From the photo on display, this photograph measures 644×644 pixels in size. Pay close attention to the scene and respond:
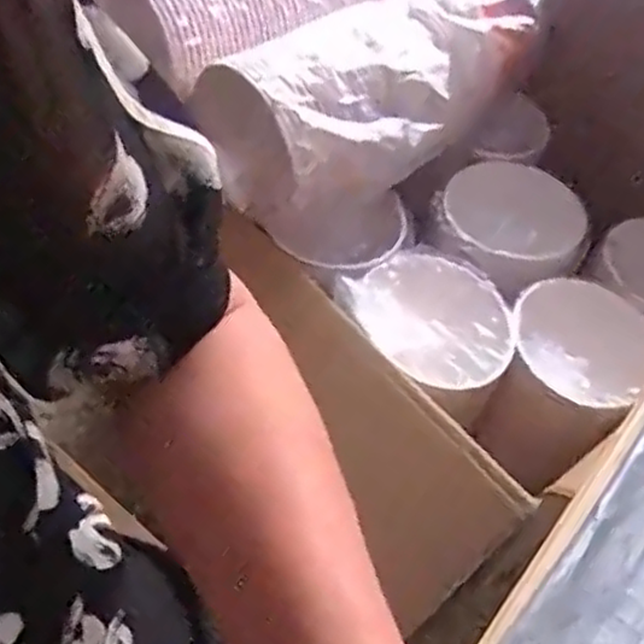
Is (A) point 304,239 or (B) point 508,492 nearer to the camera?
(B) point 508,492

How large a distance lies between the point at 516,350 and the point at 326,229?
0.747 feet

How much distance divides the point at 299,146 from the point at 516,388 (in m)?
0.31

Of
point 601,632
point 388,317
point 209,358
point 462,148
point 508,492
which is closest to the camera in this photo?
point 209,358

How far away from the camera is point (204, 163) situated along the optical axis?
329 millimetres

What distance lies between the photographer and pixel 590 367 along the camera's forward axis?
31.73 inches

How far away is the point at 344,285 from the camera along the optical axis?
0.78 metres

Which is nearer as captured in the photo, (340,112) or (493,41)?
(340,112)

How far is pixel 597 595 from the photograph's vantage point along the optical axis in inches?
17.28

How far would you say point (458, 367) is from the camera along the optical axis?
75.9 centimetres

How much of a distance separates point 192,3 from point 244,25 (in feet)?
0.18

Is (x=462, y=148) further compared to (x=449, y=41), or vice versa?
(x=462, y=148)

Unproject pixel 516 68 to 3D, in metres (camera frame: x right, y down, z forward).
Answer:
(0.244, -0.319, 0.981)

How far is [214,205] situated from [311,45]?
45.8 cm

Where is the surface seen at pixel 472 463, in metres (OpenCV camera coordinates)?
(0.133, 0.126, 0.708)

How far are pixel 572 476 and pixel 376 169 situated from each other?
1.100ft

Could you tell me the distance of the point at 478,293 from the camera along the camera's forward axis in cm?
82.2

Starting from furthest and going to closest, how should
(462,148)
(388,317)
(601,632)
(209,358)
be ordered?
(462,148), (388,317), (601,632), (209,358)

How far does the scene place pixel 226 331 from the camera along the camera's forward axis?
34.6 centimetres

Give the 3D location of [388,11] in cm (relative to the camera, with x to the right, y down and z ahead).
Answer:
(6.8, -31.5, 78.7)

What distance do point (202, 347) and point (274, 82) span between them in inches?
16.76

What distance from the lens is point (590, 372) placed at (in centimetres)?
80.5

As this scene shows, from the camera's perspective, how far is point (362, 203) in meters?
0.82
